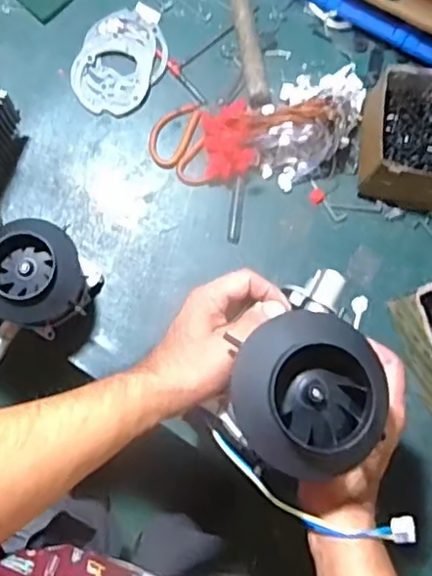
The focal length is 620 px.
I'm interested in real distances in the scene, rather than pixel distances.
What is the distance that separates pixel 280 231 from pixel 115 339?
24.4cm

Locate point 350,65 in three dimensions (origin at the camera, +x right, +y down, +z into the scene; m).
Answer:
(0.181, -0.300, 0.802)

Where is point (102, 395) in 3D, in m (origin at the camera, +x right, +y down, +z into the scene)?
(-0.083, 0.075, 0.463)

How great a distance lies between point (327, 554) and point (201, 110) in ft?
1.71

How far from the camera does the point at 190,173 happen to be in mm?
781

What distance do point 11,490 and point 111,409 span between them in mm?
87

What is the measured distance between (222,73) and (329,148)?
0.18m

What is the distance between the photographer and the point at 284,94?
788 millimetres

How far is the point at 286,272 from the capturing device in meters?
0.79

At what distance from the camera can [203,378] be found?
49.1 cm

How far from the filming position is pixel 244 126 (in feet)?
2.33

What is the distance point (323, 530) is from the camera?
497 mm

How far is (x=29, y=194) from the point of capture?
2.525 feet

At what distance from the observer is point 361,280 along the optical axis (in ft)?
2.59

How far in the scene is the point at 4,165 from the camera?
739 millimetres

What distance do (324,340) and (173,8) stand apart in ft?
1.89

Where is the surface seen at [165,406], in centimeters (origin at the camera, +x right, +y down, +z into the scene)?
(-3.9, 8.5, 48.8)

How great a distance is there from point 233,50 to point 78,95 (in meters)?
0.22
